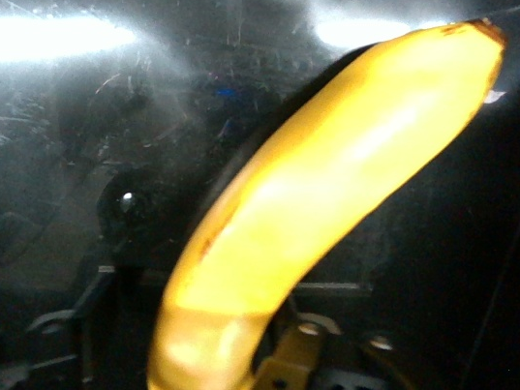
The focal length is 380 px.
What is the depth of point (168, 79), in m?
0.139
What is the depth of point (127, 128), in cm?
14.4
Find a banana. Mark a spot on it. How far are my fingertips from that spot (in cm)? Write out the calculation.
Where the fingertips would meet: at (190, 303), depth ≈ 16.4 cm
Banana: at (401, 102), depth ≈ 9.8 cm
Forward = object depth − fingertip depth = 9.8 − 16.4 = -6.6 cm
Right of the fingertips ≈ 5.9 cm
Down from the fingertips ≈ -7.8 cm
Total distance = √(forward² + right² + down²) = √((-6.6)² + 5.9² + (-7.8)²) = 11.8 cm
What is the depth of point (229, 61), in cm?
13.6
